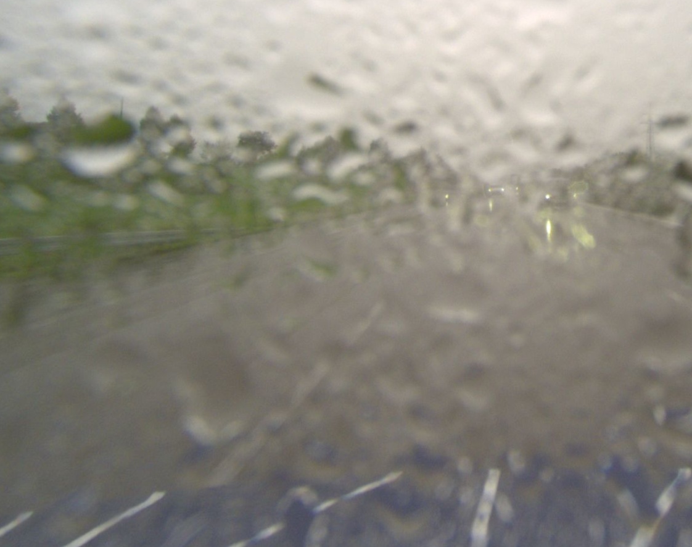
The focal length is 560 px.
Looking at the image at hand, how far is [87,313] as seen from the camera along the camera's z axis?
9243 millimetres

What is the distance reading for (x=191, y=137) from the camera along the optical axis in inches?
2586

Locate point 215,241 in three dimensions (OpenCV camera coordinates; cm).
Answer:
(-358, -107, 1874)

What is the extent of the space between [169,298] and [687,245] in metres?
10.8

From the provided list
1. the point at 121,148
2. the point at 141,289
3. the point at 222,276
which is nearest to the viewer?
the point at 141,289

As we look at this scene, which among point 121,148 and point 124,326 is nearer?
point 124,326

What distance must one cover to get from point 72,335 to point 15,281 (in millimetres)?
5172

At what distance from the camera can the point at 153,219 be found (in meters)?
25.6

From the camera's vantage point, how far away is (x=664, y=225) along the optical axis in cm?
1669

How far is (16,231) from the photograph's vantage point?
19.6 metres

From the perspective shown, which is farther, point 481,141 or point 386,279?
point 386,279

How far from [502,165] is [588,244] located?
10914mm

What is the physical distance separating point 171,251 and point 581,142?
1489 cm

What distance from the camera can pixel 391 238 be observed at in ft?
58.3

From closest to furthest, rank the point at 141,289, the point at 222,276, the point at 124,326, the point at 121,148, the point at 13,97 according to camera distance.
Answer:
the point at 124,326
the point at 141,289
the point at 222,276
the point at 13,97
the point at 121,148

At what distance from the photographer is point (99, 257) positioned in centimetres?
1495

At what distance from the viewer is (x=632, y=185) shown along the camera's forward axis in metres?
29.3

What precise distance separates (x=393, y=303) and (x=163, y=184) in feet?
167

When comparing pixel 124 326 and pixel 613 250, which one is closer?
pixel 124 326

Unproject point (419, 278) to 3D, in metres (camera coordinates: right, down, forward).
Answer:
(1.33, 0.09, 9.64)

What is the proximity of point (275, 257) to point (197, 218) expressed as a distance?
14878 millimetres

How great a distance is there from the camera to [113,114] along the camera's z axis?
56658 millimetres

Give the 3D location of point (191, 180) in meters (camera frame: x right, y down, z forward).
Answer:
(-14.21, -9.55, 61.35)
